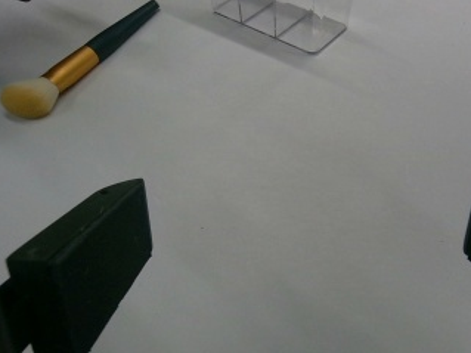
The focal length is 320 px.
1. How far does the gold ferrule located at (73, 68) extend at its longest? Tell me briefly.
Probably 4.2 centimetres.
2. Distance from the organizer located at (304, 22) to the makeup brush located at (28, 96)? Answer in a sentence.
My estimate is 21.5 centimetres.
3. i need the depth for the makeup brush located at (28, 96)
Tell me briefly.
Roughly 23.1 centimetres.
